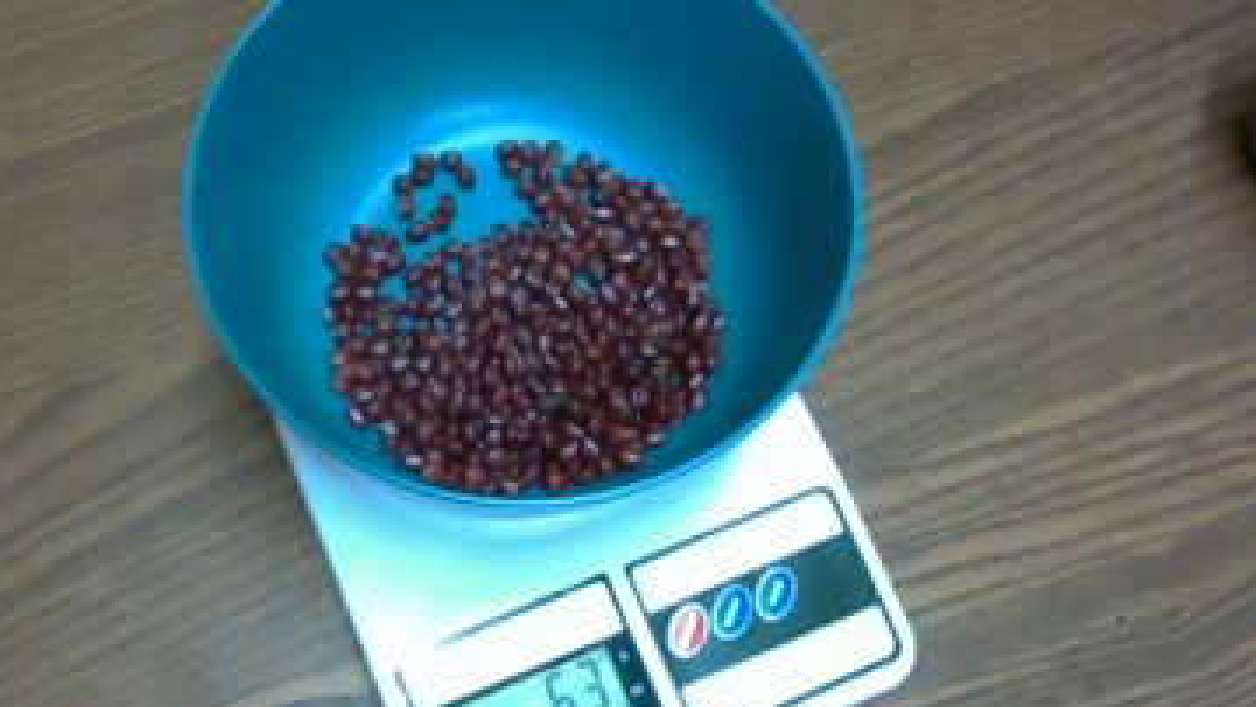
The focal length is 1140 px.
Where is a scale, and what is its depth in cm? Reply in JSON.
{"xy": [746, 684], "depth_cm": 33.2}
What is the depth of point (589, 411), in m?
0.322
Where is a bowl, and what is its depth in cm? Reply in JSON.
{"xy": [288, 176], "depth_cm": 32.2}
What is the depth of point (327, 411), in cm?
32.1
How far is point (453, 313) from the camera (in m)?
0.332
